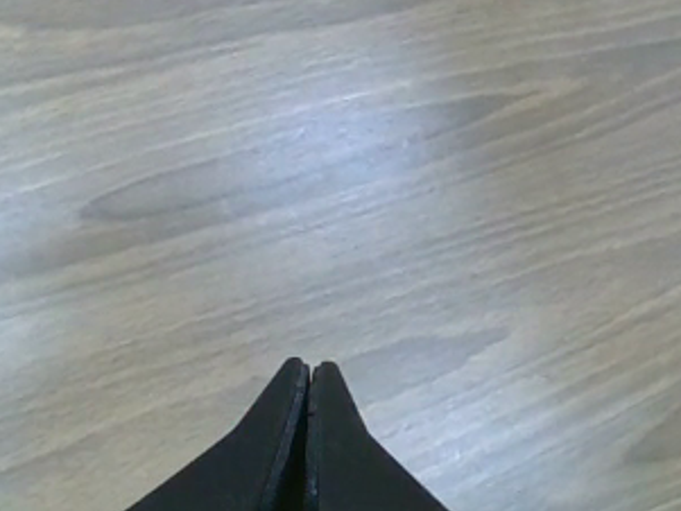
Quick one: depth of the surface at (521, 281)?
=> 322 mm
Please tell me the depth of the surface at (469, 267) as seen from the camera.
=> 317 mm
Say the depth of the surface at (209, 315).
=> 290 mm
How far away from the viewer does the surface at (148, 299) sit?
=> 284 mm
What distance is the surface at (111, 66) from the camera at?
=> 282 mm
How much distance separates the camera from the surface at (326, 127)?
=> 302 mm
